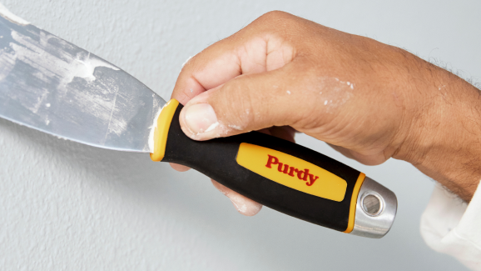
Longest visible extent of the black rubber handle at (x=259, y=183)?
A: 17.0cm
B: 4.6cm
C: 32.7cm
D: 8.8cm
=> D: 8.8cm
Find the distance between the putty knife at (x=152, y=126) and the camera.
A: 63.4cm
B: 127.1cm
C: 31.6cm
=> C: 31.6cm
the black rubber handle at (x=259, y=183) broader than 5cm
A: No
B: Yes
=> A: No
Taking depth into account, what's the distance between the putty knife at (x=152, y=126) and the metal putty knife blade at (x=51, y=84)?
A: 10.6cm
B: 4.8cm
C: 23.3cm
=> B: 4.8cm
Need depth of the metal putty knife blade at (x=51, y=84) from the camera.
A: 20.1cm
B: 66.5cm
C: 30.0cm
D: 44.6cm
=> C: 30.0cm
